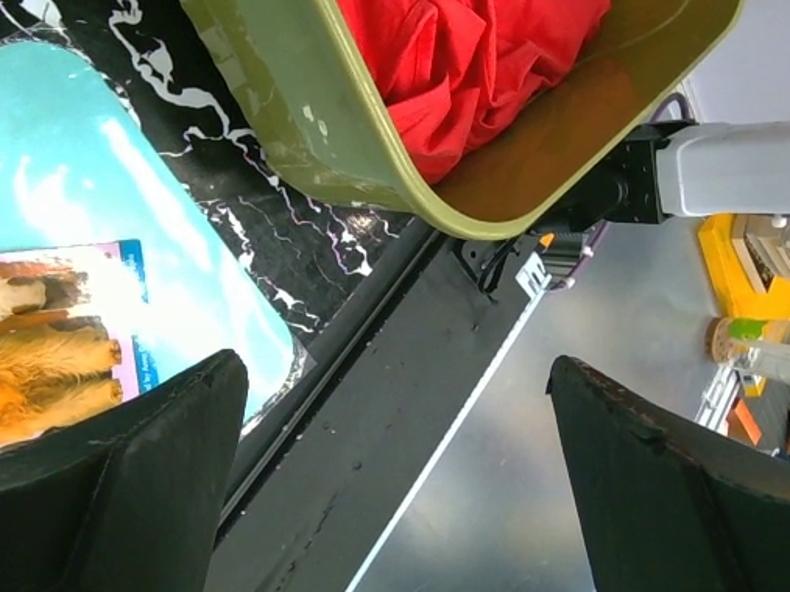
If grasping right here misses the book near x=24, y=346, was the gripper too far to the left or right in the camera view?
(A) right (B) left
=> A
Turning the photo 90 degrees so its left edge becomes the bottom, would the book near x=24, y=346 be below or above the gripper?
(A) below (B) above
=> A
